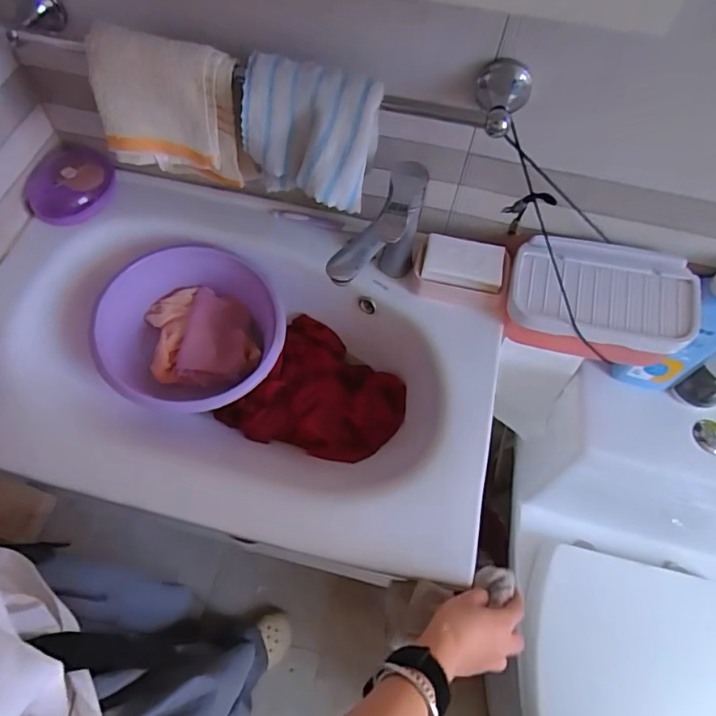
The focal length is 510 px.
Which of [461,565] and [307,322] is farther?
[307,322]

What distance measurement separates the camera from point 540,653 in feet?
2.974

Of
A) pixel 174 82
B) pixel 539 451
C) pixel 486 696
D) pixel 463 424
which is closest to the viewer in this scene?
pixel 174 82

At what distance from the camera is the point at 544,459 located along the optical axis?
99.6cm

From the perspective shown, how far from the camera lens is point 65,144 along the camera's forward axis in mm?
755

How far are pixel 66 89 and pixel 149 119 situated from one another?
206mm

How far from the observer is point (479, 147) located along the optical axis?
2.019 ft

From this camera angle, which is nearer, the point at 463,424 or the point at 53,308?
the point at 463,424

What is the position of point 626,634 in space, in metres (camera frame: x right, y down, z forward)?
(0.472, 0.487, 0.919)

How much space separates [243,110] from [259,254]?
22.5cm

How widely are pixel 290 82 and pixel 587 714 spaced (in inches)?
41.36

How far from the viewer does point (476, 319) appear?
696 millimetres

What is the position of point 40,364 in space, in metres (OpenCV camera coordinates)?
(-0.431, 0.008, 0.684)

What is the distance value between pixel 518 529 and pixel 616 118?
30.15 inches

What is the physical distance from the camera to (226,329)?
2.532 ft

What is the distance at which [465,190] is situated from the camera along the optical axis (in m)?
0.683

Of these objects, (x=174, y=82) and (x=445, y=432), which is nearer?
(x=174, y=82)

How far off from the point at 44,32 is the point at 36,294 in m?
0.335

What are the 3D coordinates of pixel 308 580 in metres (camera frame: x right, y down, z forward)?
(-0.121, 0.536, 1.239)

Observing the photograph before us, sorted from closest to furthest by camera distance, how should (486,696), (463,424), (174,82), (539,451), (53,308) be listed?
(174,82)
(463,424)
(53,308)
(539,451)
(486,696)

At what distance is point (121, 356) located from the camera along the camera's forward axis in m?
0.765

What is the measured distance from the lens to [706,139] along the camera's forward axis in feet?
1.844

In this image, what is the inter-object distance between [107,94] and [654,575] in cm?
111.8
